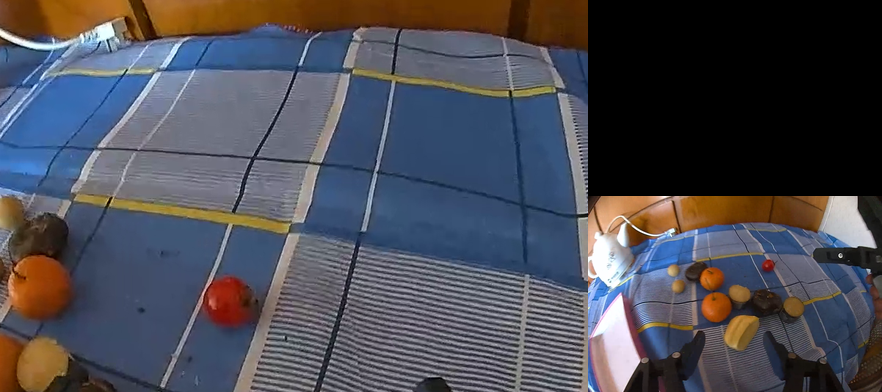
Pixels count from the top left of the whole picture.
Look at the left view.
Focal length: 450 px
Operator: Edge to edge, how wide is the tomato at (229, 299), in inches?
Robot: 1.1 inches
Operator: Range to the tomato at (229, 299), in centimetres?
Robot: 21.9 centimetres
